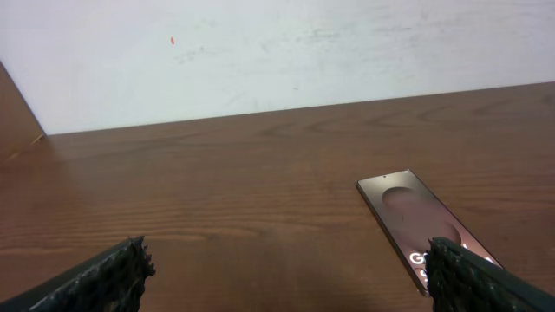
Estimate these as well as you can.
Please say if the phone is on the left or right of the tool. Tell me briefly.
Right, no doubt.

How far should I advance the hand so its fingertips are level with the phone in millimeters? Tell me briefly.
Roughly 174mm ahead of the tips.

